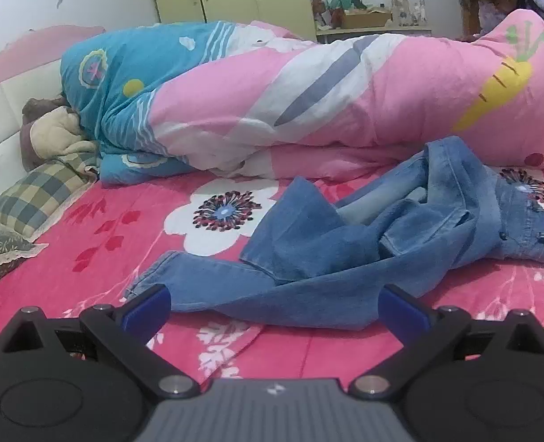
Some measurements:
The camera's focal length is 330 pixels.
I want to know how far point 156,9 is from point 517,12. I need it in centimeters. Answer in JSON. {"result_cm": 221.7}
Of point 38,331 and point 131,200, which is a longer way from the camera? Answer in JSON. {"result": "point 131,200"}
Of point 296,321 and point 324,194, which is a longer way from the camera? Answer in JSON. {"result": "point 324,194"}
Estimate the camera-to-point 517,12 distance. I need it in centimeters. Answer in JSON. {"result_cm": 45.8}
